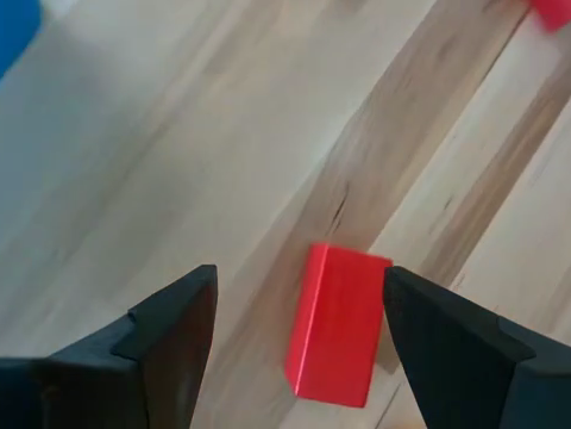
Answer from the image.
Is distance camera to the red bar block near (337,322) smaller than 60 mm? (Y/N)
N
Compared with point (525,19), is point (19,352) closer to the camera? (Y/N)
Y
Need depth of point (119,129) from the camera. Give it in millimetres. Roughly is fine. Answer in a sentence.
Point (119,129) sits about 166 mm away.
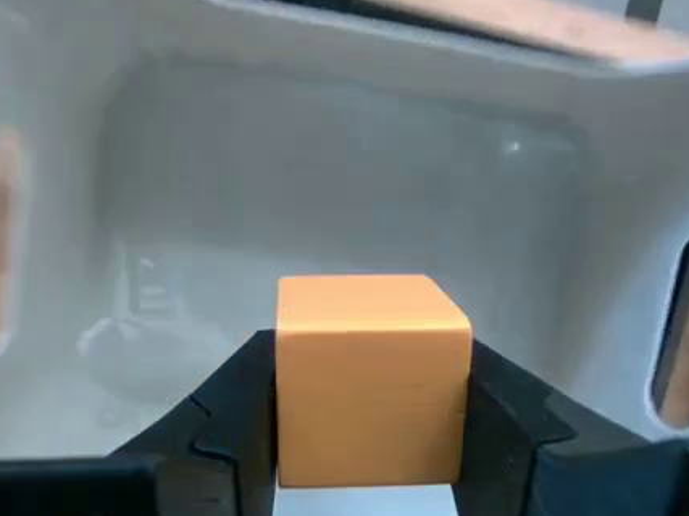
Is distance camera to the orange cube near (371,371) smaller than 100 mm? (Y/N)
Y
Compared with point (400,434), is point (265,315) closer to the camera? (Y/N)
N
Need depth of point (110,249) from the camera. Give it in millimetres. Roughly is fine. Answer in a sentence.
Point (110,249) sits about 189 mm away.
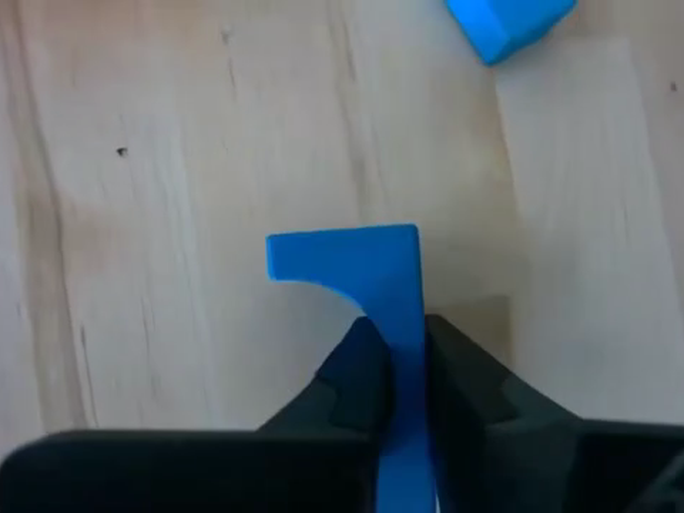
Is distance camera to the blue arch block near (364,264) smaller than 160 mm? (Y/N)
Y
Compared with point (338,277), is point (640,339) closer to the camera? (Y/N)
N
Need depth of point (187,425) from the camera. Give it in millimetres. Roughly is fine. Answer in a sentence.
Point (187,425) sits about 117 mm away.
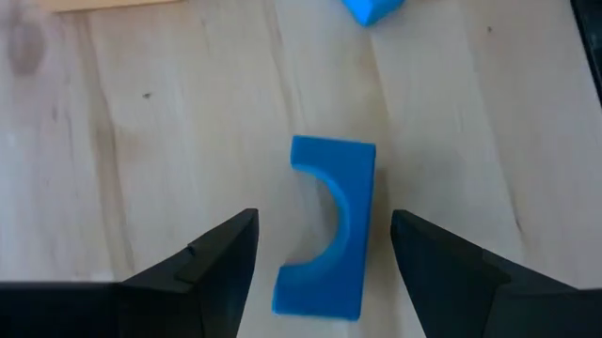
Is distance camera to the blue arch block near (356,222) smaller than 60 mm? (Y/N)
N
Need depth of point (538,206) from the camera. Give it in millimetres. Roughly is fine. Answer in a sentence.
Point (538,206) sits about 129 mm away.
